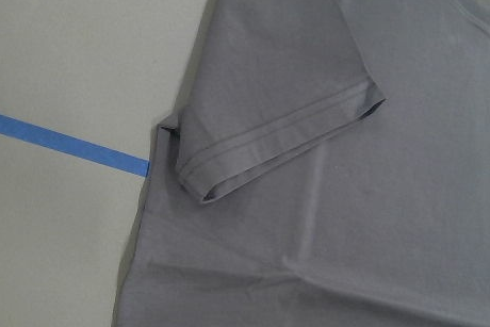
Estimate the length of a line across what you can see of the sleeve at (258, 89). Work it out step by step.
Real size ~ 10.6 cm
Opposite edges: (214, 9), (294, 155)
Apparent size = sqrt((294 - 214)**2 + (155 - 9)**2) = 166 px
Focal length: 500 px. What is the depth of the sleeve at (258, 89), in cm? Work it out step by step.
Depth = focal length * real size / apparent size = 500 * 10.6 / 166 = 31.9 cm
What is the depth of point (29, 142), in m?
0.265
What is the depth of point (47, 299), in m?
0.261
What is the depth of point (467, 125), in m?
0.397
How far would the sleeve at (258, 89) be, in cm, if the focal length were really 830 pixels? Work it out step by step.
Depth = focal length * real size / apparent size = 830 * 10.6 / 166 = 53.0 cm
